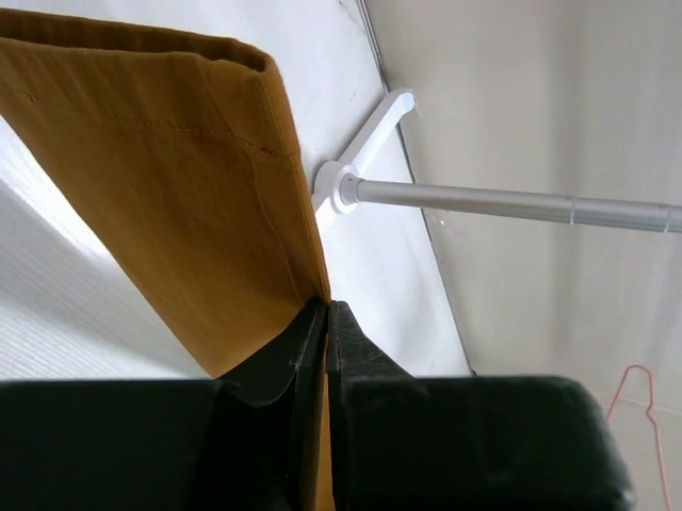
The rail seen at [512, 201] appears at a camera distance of 36.4 centimeters.
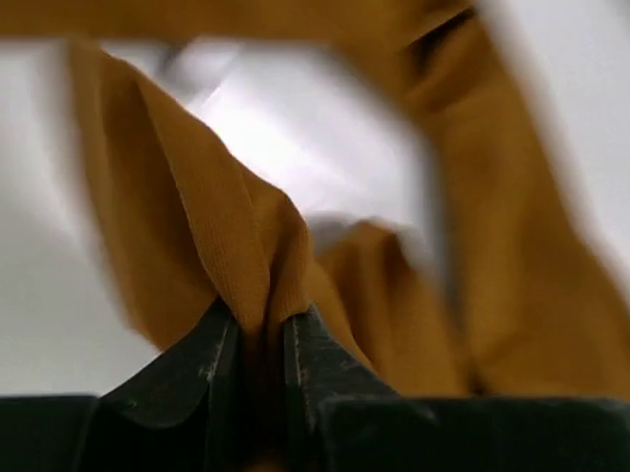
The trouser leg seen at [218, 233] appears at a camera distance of 13.2 centimeters.
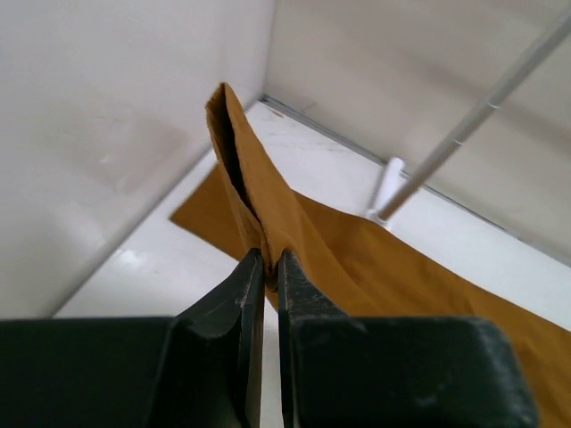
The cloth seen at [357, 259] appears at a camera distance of 60.7 centimeters.
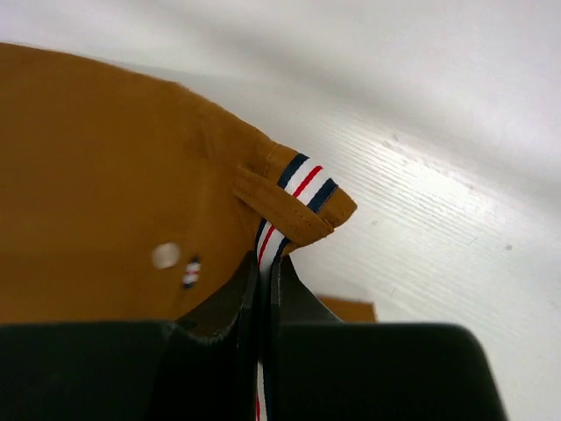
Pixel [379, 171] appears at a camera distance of 22.7 centimeters.
